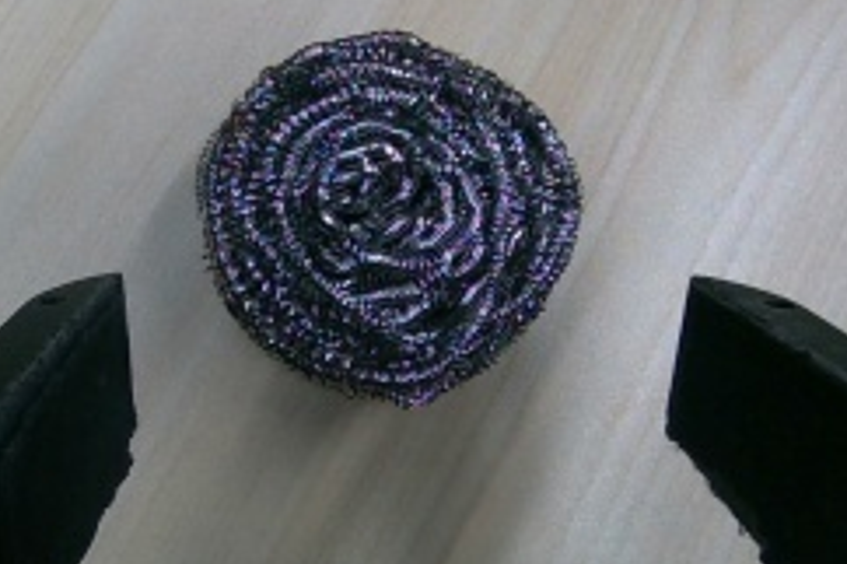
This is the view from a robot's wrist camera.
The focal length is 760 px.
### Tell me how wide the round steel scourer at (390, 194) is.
5.5cm wide.

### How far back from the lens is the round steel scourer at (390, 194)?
It's about 10.7cm away.

